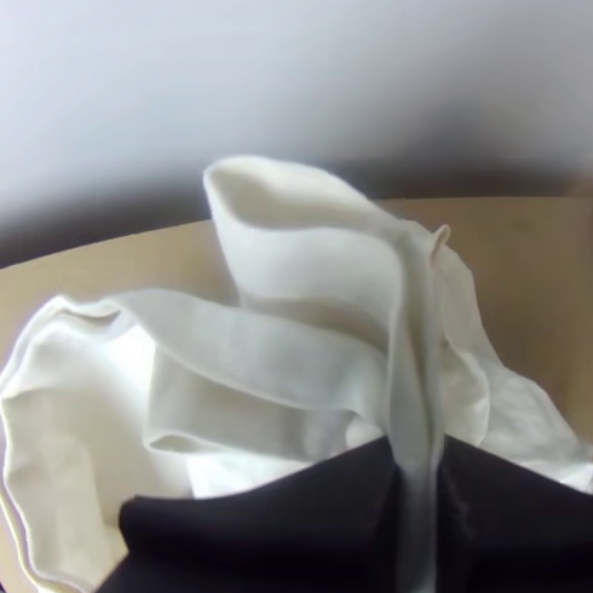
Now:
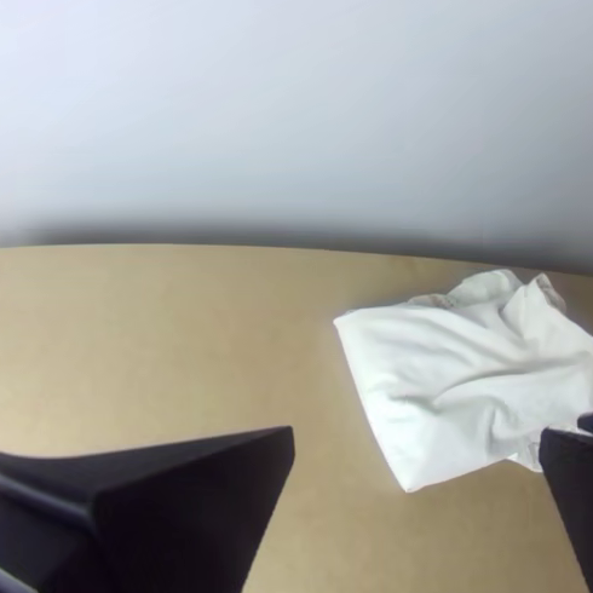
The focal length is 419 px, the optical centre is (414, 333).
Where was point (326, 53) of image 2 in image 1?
out of view
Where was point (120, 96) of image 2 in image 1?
out of view
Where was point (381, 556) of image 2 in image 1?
out of view
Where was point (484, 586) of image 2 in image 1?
out of view
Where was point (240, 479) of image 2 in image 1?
on the gripper
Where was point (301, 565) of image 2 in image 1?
out of view
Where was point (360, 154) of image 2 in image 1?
[157, 65]
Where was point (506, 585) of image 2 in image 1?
out of view
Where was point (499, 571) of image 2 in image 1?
out of view
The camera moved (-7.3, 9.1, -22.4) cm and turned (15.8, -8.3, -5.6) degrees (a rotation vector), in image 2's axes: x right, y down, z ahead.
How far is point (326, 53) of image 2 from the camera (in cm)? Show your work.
Same point in image 1: out of view, so can't triangulate
Depth by eye: about 39.8 cm
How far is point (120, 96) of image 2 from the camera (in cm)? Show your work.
Same point in image 1: out of view, so can't triangulate
Depth by eye: about 34.7 cm
